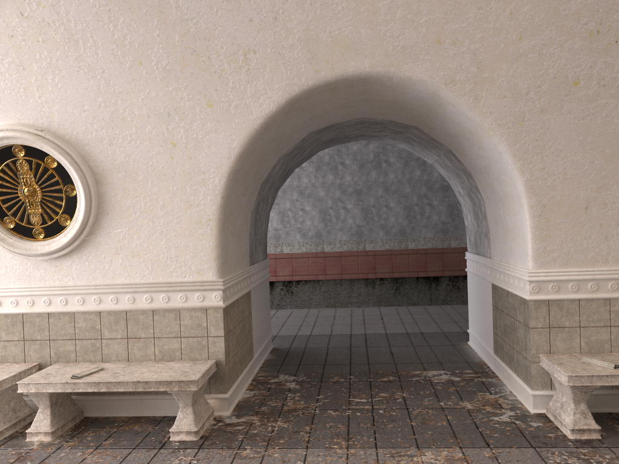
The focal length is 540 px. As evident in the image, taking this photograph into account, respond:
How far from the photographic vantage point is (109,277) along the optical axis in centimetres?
492

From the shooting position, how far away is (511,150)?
439cm

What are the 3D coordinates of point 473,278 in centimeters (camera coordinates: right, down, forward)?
(208, 59, 679)

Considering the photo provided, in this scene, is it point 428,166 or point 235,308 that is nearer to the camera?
point 235,308

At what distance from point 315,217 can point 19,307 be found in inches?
332

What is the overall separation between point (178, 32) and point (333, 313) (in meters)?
6.79

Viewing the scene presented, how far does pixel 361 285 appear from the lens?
1298cm

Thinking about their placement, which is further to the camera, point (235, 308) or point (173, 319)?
point (235, 308)

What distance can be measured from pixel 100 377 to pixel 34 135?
6.91 ft

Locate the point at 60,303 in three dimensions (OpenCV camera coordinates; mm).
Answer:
(-2306, 662, 4958)

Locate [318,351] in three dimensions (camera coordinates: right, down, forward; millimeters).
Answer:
(116, 1577, 7080)

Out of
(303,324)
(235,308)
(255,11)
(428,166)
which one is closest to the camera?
(255,11)

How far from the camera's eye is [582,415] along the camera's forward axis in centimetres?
409

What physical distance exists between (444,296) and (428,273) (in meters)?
0.70

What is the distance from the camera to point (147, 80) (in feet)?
14.0

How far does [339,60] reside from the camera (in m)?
4.11

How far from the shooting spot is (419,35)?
13.0ft

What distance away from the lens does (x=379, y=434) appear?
4.27 m

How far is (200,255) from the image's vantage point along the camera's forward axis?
15.8ft

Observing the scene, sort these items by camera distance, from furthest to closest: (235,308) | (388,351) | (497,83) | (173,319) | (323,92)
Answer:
(388,351)
(235,308)
(173,319)
(323,92)
(497,83)

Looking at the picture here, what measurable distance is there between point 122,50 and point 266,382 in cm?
359

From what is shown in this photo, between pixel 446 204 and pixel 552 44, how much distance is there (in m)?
8.73
